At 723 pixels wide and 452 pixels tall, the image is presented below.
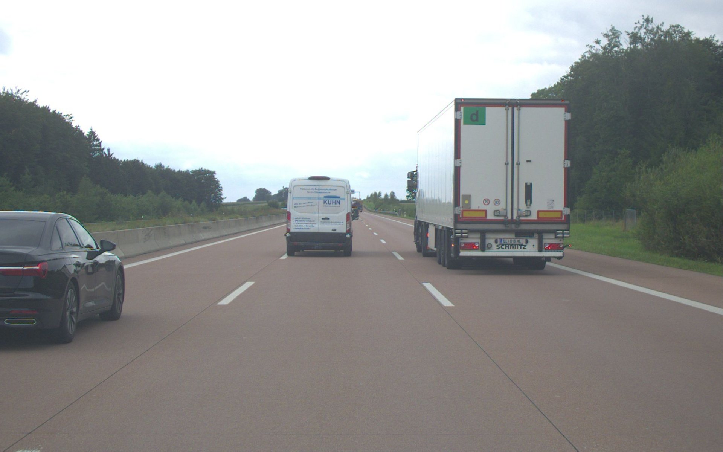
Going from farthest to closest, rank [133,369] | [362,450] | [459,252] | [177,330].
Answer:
[459,252] → [177,330] → [133,369] → [362,450]

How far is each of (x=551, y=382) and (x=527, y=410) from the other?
1.60m

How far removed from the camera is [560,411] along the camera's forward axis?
9.77 meters

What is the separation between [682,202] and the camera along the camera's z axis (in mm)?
46654

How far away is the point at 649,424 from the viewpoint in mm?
9126

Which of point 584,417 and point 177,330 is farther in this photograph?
point 177,330

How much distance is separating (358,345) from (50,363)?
352cm

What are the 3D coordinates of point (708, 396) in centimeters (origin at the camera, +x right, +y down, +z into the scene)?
(285, 142, 1054)

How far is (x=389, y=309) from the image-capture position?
19.0 meters

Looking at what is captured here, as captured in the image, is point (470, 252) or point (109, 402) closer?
point (109, 402)

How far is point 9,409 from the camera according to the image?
379 inches

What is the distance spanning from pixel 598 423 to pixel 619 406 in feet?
2.65

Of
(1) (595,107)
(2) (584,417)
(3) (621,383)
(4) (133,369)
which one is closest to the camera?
(2) (584,417)

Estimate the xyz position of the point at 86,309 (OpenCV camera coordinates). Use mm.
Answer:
(-3027, 969, 14349)

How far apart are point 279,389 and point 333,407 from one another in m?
0.98

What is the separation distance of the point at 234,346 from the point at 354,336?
5.63ft

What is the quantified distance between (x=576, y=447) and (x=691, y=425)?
4.35 ft

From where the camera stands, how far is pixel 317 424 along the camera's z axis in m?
9.14

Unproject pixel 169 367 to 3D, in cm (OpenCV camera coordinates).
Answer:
(-179, 137, 1219)

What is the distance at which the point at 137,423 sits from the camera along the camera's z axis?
913cm

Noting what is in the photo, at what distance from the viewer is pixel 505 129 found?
90.6 ft

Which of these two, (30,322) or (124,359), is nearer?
(30,322)

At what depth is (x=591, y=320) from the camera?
57.6ft
